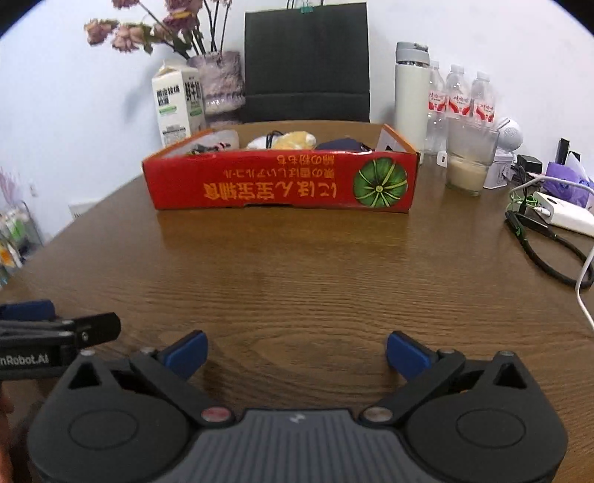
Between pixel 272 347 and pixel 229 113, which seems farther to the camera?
pixel 229 113

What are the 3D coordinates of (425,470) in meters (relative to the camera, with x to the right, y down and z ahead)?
(0.024, 0.038, 0.037)

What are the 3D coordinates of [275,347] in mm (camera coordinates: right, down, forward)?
(-14, 48, 161)

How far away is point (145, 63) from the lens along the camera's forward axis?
53.8cm

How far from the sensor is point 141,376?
0.069 m

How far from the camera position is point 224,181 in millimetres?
292

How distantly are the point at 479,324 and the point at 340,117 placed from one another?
0.457m

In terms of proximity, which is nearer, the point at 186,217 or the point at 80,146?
the point at 186,217

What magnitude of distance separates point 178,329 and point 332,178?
8.05 inches

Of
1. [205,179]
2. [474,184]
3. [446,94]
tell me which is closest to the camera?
[205,179]

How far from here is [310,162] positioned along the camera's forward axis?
0.264m

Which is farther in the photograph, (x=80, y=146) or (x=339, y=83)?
(x=80, y=146)

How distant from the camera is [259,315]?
0.594ft

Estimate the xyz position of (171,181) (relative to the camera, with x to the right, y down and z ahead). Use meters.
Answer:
(-0.155, -0.104, 0.299)

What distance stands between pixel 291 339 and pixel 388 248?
0.126 metres

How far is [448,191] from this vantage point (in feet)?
1.141

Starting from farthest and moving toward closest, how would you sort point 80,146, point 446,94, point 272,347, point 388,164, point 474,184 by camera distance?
1. point 80,146
2. point 446,94
3. point 474,184
4. point 388,164
5. point 272,347

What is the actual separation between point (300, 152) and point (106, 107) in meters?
0.843

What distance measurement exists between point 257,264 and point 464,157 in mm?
321

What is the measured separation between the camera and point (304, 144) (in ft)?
1.194

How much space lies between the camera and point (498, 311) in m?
0.168

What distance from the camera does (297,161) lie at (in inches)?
10.46

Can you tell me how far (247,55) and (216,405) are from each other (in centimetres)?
59.5
